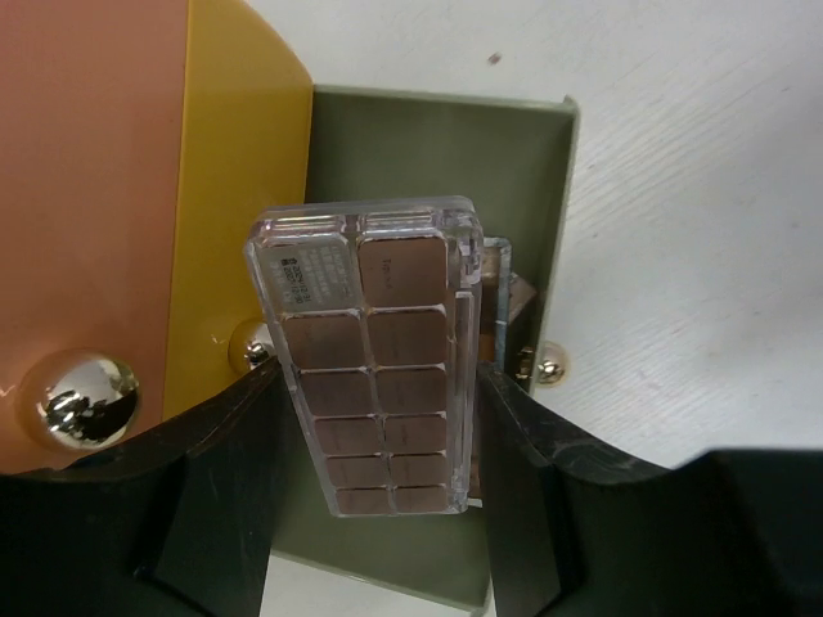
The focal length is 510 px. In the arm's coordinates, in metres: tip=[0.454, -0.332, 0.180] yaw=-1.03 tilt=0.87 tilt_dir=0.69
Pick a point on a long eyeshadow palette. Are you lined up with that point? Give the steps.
Long eyeshadow palette: pixel (367, 283)
Where the gripper would land, going straight down: (383, 370)
Gap right in the picture ≈ 0.003 m
Gap up in the picture ≈ 0.025 m
Picture right, in the arm's axes = (cos(yaw), sin(yaw)) = (cos(-1.03), sin(-1.03)) = (0.515, -0.857)
Picture up, in the arm's axes = (-sin(yaw), cos(yaw)) = (0.857, 0.515)
Move = gap right × picture right + gap up × picture up = 0.003 × (0.515, -0.857) + 0.025 × (0.857, 0.515) = (0.023, 0.010) m
Target = tip + move = (0.454, -0.332) + (0.023, 0.010) = (0.477, -0.322) m
Distance to move = √(0.023² + 0.010²) = 0.025 m
Lined up (within 0.02 m)? 0.025 ≥ 0.02, so no
